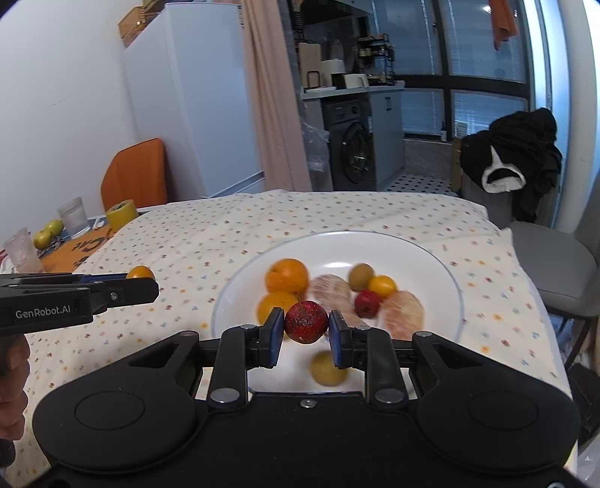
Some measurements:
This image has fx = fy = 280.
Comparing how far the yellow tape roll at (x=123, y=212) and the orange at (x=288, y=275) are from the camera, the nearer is the orange.
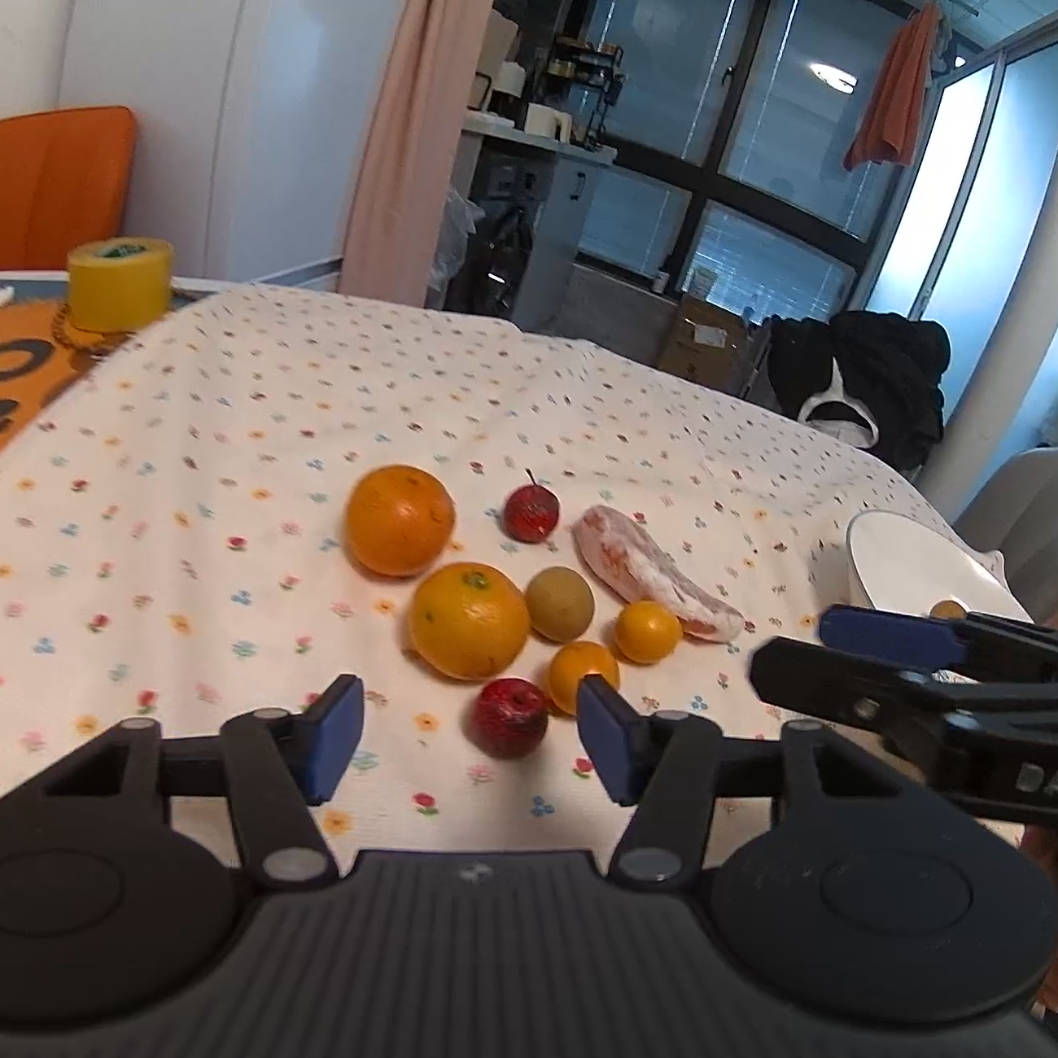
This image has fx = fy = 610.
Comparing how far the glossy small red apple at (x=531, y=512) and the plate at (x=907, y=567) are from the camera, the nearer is the glossy small red apple.
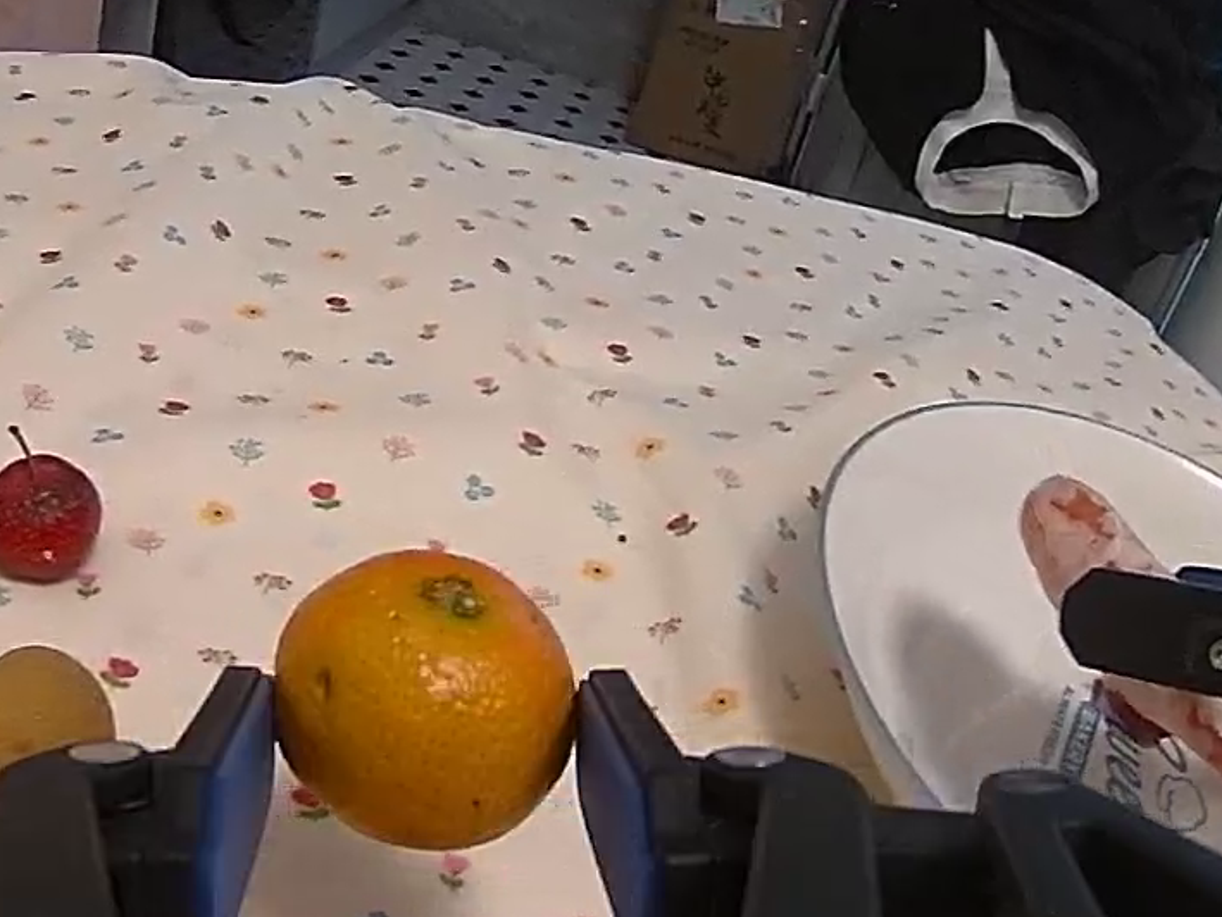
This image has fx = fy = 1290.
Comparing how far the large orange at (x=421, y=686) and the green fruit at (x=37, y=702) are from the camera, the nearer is the large orange.
